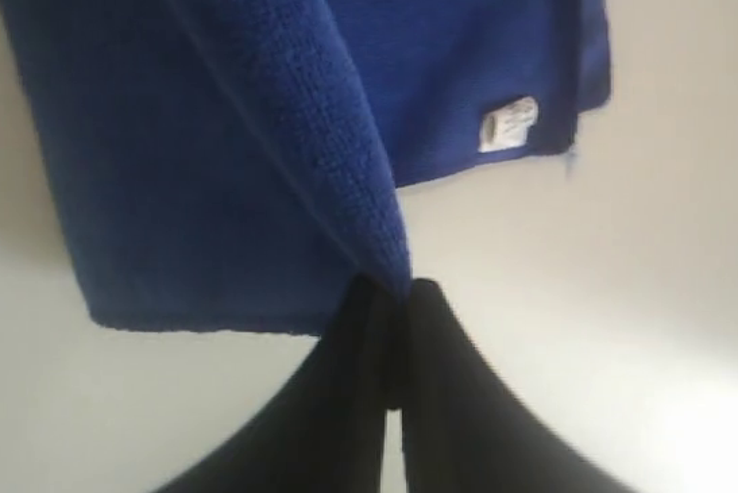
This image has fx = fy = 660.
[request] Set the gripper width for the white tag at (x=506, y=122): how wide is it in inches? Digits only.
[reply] 0.7
